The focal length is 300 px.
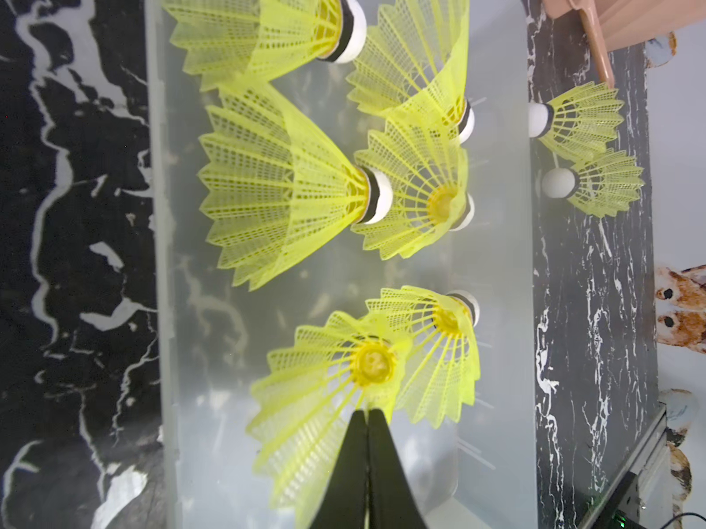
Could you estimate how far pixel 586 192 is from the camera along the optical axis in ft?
0.86

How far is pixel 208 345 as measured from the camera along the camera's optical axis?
0.413 ft

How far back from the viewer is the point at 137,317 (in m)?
0.12

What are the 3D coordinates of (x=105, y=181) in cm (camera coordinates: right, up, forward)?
(-8.8, 2.8, 11.0)

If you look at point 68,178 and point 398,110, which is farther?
point 398,110

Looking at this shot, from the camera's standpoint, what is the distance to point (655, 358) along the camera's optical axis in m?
0.48

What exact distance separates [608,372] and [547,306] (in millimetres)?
189

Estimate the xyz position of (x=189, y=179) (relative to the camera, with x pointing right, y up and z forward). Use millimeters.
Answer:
(-65, 32, 121)

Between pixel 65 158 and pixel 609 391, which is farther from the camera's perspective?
pixel 609 391

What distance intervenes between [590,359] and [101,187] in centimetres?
45.6

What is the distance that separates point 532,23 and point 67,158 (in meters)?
0.36

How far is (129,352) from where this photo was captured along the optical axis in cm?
11.5

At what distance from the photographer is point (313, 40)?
113mm

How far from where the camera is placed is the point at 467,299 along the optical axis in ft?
0.59

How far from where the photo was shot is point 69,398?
107 millimetres

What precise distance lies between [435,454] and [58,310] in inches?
8.18

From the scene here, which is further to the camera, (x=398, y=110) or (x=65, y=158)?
(x=398, y=110)
